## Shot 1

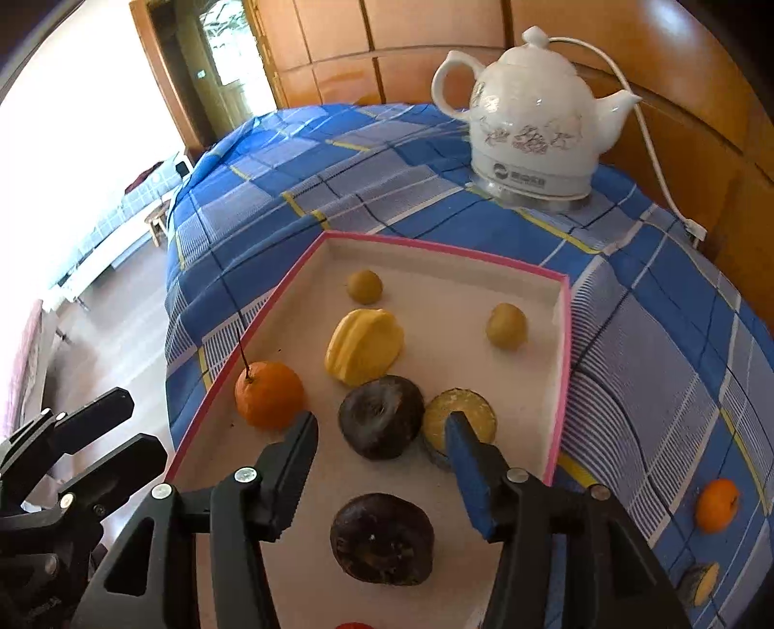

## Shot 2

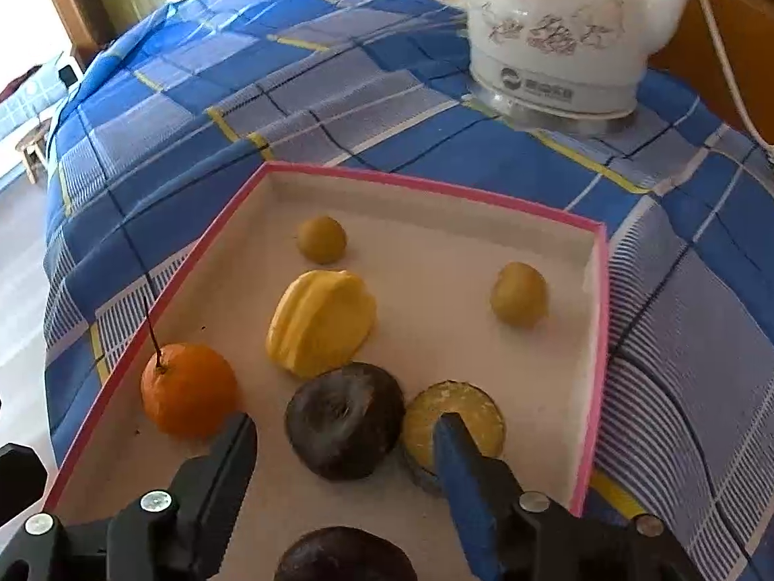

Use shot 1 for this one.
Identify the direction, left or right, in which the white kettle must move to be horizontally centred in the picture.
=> Left.
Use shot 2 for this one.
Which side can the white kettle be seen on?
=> Right.
